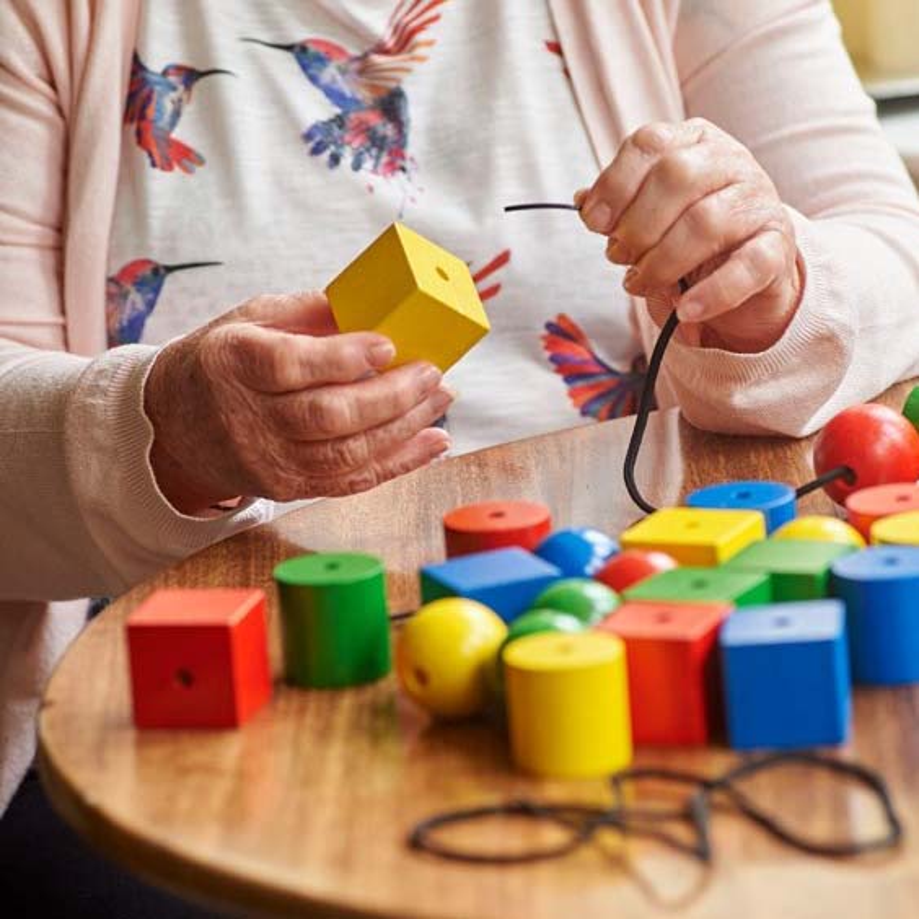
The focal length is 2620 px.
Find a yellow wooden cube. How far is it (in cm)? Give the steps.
Pixel: (411, 299)
Opposite edges: (346, 268), (484, 334)
Apparent size = √((484 - 346)² + (334 - 268)²) = 153 px
Real size ≈ 6.4 cm
Depth = focal length · real size / apparent size = 2620 · 6.4 / 153 = 109.6 cm
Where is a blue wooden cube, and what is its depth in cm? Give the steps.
Pixel: (786, 675)
Opposite edges: (779, 747), (794, 603)
Apparent size = √((794 - 779)² + (747 - 603)²) = 145 px
Real size ≈ 4.6 cm
Depth = focal length · real size / apparent size = 2620 · 4.6 / 145 = 83.1 cm
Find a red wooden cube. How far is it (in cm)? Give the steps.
Pixel: (199, 659)
Opposite edges: (134, 717), (264, 598)
Apparent size = √((264 - 134)² + (717 - 598)²) = 176 px
Real size ≈ 6.0 cm
Depth = focal length · real size / apparent size = 2620 · 6.0 / 176 = 89.3 cm
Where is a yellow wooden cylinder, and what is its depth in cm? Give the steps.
Pixel: (569, 704)
Opposite edges: (554, 633), (582, 778)
Apparent size = √((582 - 554)² + (778 - 633)²) = 148 px
Real size ≈ 4.7 cm
Depth = focal length · real size / apparent size = 2620 · 4.7 / 148 = 83.2 cm
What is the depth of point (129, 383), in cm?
114.0
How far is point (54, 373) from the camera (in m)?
1.193
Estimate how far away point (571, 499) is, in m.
1.159
